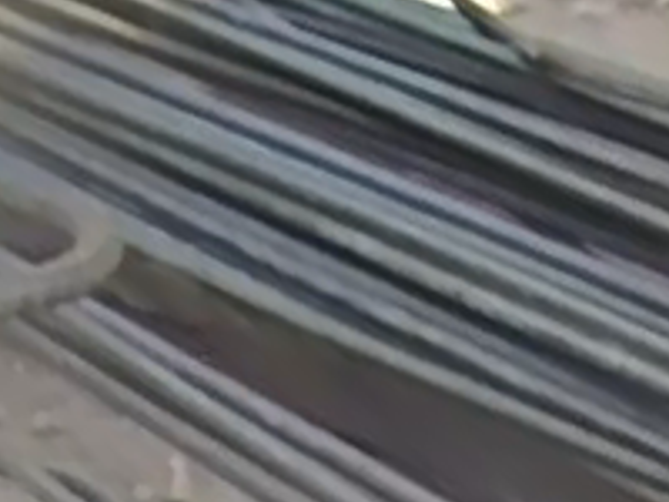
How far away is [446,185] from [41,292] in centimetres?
23.7

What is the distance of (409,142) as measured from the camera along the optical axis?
85.5cm

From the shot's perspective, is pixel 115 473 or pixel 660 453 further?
pixel 115 473

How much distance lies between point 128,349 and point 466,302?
128 mm

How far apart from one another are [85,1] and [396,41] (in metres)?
0.146

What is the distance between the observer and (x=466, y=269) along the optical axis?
0.764 metres

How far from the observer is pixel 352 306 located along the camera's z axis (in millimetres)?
778

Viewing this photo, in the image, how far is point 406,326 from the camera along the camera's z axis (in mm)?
770

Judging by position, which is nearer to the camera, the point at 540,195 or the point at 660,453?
the point at 660,453

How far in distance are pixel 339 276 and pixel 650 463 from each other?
0.139m

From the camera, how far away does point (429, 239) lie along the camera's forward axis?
0.774 meters

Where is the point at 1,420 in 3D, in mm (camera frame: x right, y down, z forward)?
(-139, 71, 846)

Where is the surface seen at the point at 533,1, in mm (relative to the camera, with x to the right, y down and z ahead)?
(145, -182, 1523)

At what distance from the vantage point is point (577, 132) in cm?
84.8

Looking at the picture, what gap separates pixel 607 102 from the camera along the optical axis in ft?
2.781

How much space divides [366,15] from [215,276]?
17.7 centimetres

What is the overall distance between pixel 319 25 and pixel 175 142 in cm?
12.8

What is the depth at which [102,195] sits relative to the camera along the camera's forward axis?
0.840m

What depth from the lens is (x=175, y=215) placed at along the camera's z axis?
0.826 meters

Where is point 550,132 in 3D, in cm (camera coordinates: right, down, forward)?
(8.8, -4.8, 85.2)
